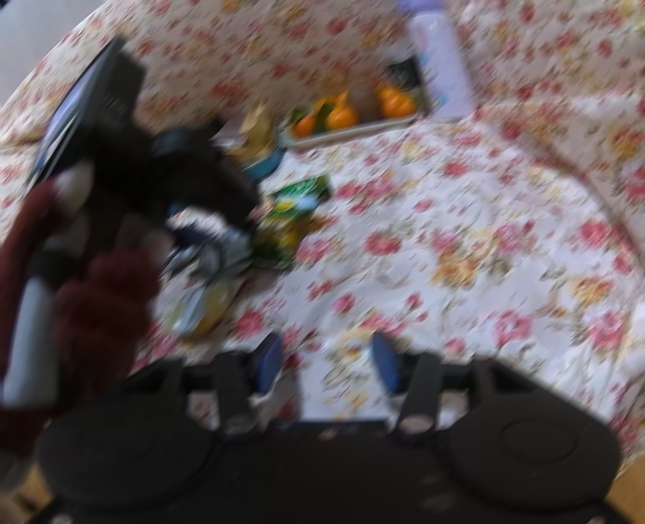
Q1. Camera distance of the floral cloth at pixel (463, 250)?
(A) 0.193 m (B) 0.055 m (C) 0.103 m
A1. A

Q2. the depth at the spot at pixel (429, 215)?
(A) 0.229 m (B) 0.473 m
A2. A

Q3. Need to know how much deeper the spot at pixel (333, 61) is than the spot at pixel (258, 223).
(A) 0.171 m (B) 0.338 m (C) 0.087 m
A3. A

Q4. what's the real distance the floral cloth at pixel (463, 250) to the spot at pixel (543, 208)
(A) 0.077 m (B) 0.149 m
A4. A

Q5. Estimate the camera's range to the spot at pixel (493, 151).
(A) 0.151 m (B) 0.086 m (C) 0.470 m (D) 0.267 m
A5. D

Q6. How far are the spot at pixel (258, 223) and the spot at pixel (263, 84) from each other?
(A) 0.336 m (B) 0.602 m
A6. A

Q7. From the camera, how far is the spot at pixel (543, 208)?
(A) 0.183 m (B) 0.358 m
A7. A

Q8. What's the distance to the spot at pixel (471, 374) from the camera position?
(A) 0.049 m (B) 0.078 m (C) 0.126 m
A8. B

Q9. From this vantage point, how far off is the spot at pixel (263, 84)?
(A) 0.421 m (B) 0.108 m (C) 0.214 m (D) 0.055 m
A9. A

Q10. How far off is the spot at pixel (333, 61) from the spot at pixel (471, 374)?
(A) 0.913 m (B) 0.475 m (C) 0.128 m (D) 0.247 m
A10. B

